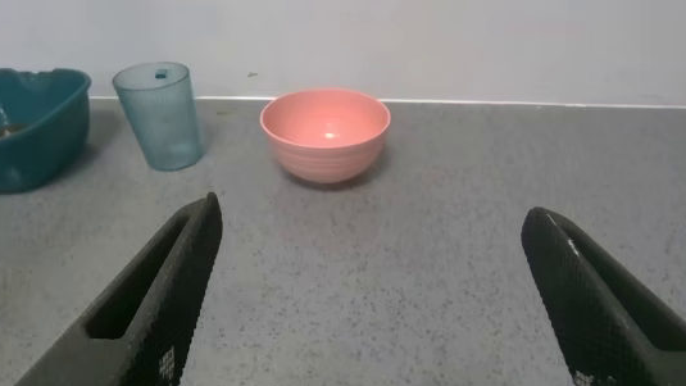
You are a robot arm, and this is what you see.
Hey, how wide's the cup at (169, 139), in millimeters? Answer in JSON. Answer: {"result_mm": 75}
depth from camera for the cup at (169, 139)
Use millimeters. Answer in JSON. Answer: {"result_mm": 494}
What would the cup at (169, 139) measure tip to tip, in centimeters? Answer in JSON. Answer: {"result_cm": 13.2}
